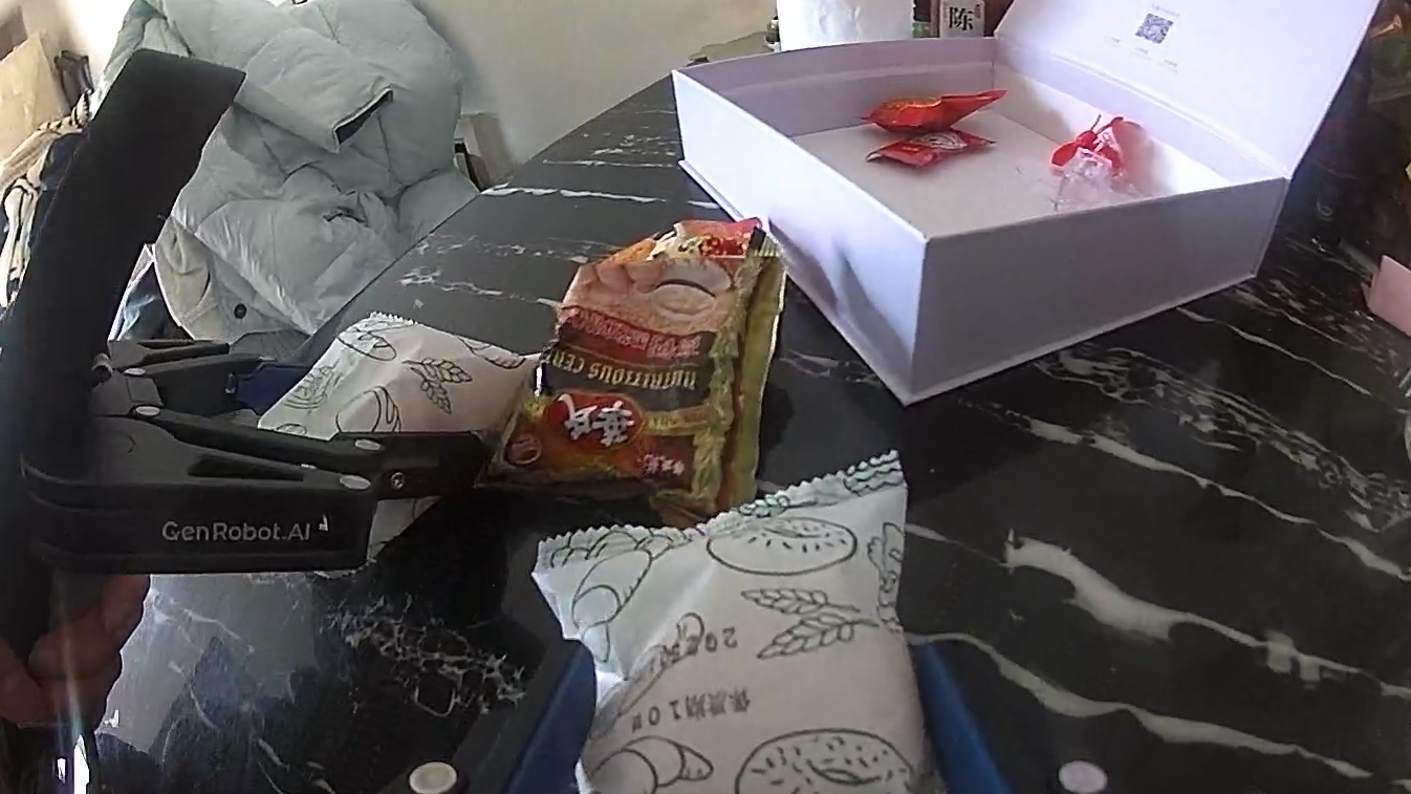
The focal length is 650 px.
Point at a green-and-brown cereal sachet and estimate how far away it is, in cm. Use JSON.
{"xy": [655, 376], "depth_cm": 17.0}
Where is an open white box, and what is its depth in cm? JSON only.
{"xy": [1076, 281], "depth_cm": 18.8}
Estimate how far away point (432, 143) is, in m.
0.720
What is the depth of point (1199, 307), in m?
0.224
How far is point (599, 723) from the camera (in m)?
0.099
